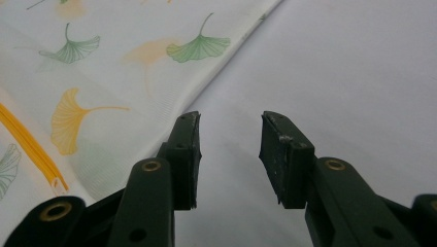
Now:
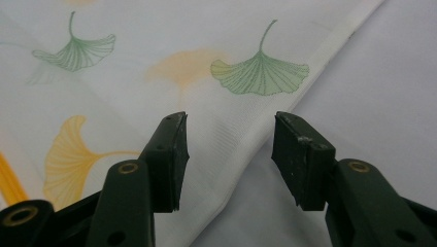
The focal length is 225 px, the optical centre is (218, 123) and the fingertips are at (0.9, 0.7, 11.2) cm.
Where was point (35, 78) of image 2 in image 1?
[41, 68]
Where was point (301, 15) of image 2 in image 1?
[229, 7]
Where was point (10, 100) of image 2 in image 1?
[24, 85]
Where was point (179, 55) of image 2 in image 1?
[145, 44]
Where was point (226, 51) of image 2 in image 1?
[177, 38]
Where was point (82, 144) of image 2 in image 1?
[77, 105]
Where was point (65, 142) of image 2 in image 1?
[64, 106]
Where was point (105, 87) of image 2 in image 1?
[93, 71]
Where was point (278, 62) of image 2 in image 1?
[210, 38]
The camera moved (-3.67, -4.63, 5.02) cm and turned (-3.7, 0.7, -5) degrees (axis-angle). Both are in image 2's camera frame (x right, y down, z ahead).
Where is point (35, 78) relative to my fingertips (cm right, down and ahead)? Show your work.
Match in image 1: (41, 68)
Lens distortion: small
Corrected for the turn = (41, 68) rotated by (3.7, -0.7, 5) degrees = (39, 36)
Disparity in y = 36 − 78 = -42 px
Pixels from centre = 36 − 123 = -87 px
Depth = (focal length × move down − pixels from centre × move ahead) / disparity = (225 × (-4.63) − (-87) × 5.02) / (-42) = (-1041.75 − (-436.74)) / (-42) = -605.01 / (-42) = 14.4 cm
Right of the camera = (x − centre x) × depth / focal length = (35 − 218) × 14.4 / 225 = -11.7 cm
Down from the camera = (y − centre y) × depth / focal length = (78 − 123) × 14.4 / 225 = -2.9 cm
From the fingertips = (right, down, depth) − fingertips = (-11.7, -2.9, 14.4) − (0.9, 0.7, 11.2) = (-12.6, -3.6, 3.2) cm
Would closing now pinch that exact spot? no
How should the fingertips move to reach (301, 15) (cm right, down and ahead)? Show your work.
Match in image 1: (229, 7)
Lens distortion: small
Corrected for the turn = (229, 7) rotated by (3.7, -0.7, 5) degrees = (238, -11)
Disparity in x = 238 − 301 = -63 px
Pixels from centre = 238 − 218 = 20 px
Depth = (focal length × move right − pixels from centre × move ahead) / disparity = (225 × (-3.67) − 20 × 5.02) / (-63) = (-825.75 − 100.4) / (-63) = -926.15 / (-63) = 14.7 cm
Right of the camera = (x − centre x) × depth / focal length = (301 − 218) × 14.7 / 225 = 5.4 cm
Down from the camera = (y − centre y) × depth / focal length = (15 − 123) × 14.7 / 225 = -7.1 cm
From the fingertips = (right, down, depth) − fingertips = (5.4, -7.1, 14.7) − (0.9, 0.7, 11.2) = (4.5, -7.8, 3.5) cm
Would closing now pinch that exact spot? no
